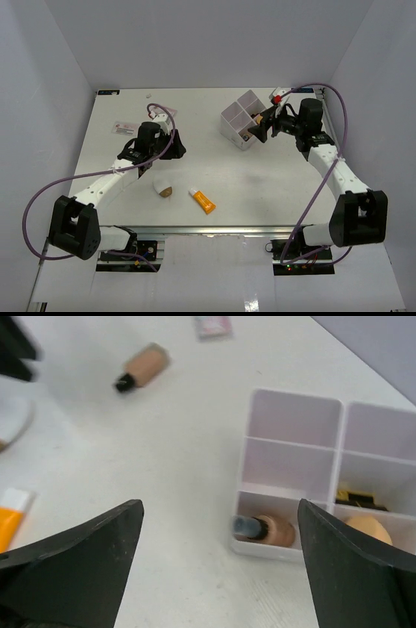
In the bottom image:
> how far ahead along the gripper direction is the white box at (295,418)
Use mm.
171 mm
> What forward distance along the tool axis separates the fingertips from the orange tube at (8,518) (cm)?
9.7 cm
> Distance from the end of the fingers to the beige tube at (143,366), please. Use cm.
37.2 cm
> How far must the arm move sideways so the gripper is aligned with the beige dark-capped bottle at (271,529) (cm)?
4.7 cm to the right
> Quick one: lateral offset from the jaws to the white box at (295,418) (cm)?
7.5 cm to the right
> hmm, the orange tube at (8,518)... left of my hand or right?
left
